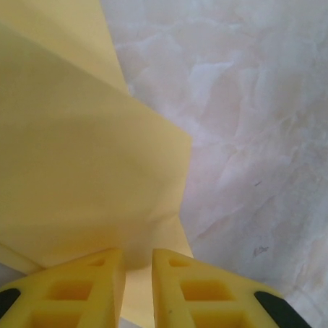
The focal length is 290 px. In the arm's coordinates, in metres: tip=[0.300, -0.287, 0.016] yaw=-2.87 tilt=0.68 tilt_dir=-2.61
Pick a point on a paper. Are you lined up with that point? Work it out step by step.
Paper: at (39, 141)
Where the gripper would land, going straight down: (134, 258)
Offset right in the image: about -0.028 m
Offset up in the image: about 0.043 m
Image right, in the arm's axes = (cos(yaw), sin(yaw)) = (cos(-2.87), sin(-2.87)) = (-0.963, -0.268)
Image up, in the arm's axes = (-sin(yaw), cos(yaw)) = (0.268, -0.963)
Move = offset right * image right + offset up * image up = -0.028 * (-0.963, -0.268) + 0.043 * (0.268, -0.963) = (0.038, -0.034) m
Target = tip + move = (0.300, -0.287) + (0.038, -0.034) = (0.338, -0.321) m
Distance to move = sqrt(0.038^2 + (-0.034)^2) = 0.051 m
Lined up (within 0.02 m)? 0.051 >= 0.02, so no
